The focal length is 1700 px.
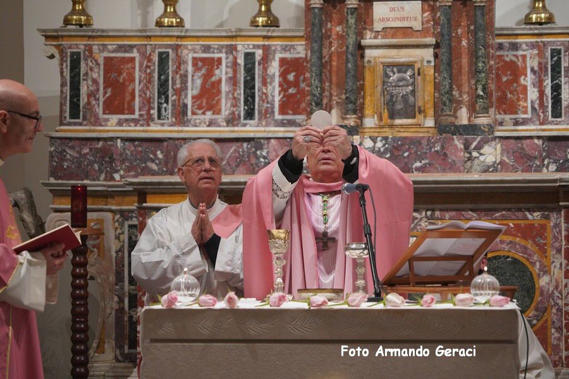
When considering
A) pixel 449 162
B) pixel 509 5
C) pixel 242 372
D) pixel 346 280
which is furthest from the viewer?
pixel 509 5

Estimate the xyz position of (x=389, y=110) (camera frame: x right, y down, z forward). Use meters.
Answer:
(0.96, -0.72, 15.56)

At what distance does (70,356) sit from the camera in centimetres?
1617

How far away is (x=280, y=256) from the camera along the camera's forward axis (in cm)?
743

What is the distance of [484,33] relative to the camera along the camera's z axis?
1547 cm

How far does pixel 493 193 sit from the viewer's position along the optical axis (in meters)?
12.7

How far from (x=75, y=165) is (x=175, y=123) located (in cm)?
115

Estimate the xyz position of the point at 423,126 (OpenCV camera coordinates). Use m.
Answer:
(1.26, -0.57, 15.42)

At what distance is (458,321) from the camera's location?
228 inches

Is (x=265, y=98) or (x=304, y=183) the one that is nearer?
(x=304, y=183)

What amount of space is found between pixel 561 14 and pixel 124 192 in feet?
17.1

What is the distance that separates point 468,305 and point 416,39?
9.76 m

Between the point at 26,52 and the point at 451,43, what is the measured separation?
460 cm

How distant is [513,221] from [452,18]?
142 inches

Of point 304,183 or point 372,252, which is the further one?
point 304,183

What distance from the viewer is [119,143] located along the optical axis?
50.3ft

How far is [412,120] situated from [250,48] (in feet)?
5.90

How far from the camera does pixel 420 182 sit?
12492mm

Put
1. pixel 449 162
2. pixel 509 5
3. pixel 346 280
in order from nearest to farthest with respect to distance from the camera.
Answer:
pixel 346 280, pixel 449 162, pixel 509 5

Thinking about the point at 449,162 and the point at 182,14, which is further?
the point at 182,14

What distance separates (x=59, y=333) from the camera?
16.3 m

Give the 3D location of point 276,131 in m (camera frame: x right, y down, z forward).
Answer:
(-0.07, -0.54, 16.00)

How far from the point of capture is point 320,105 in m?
15.6
